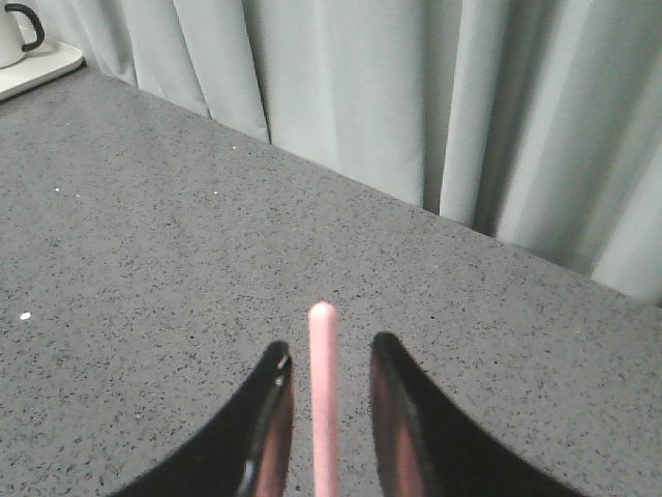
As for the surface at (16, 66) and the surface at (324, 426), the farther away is the surface at (16, 66).
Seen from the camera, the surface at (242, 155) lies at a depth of 0.566 metres.
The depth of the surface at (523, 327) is 0.392 metres.
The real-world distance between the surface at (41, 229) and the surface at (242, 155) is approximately 0.210 metres.
